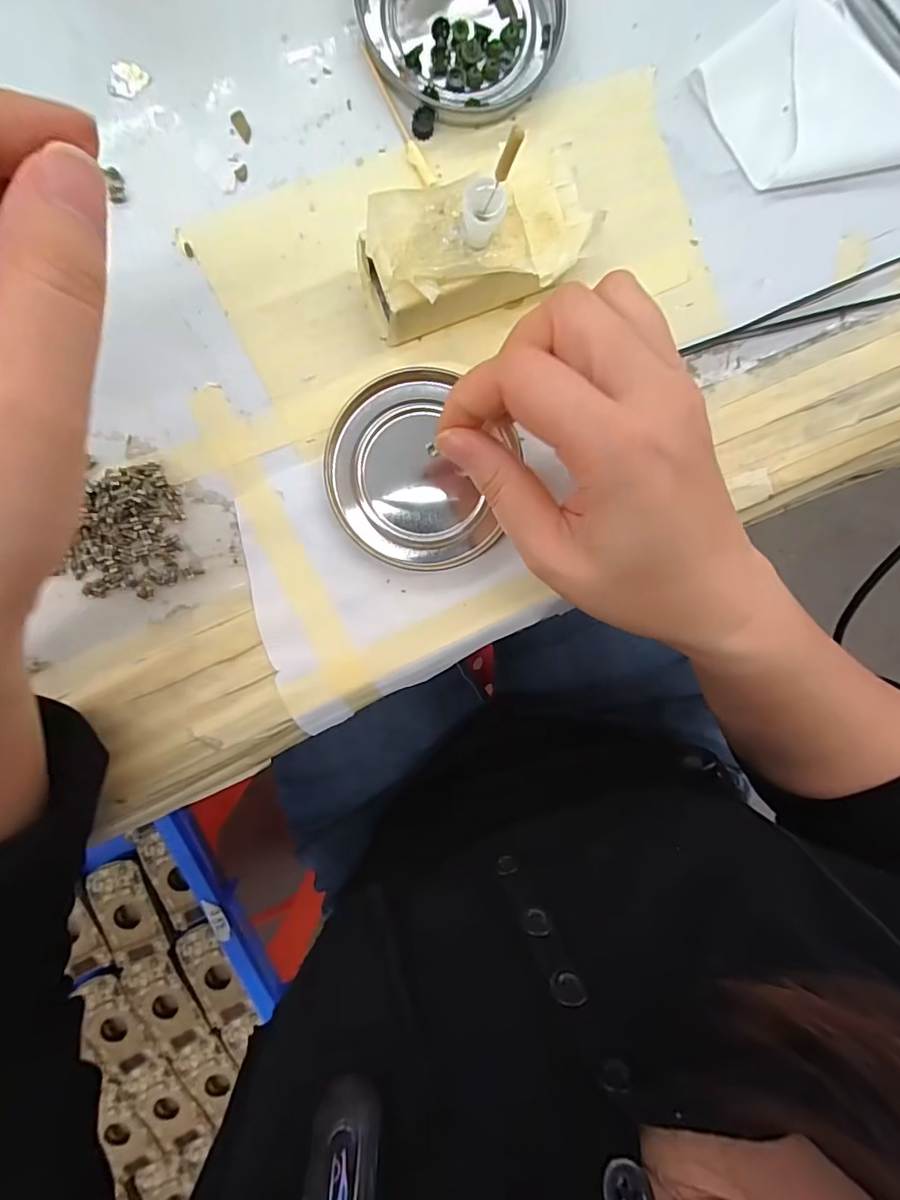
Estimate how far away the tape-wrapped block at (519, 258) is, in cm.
20.0
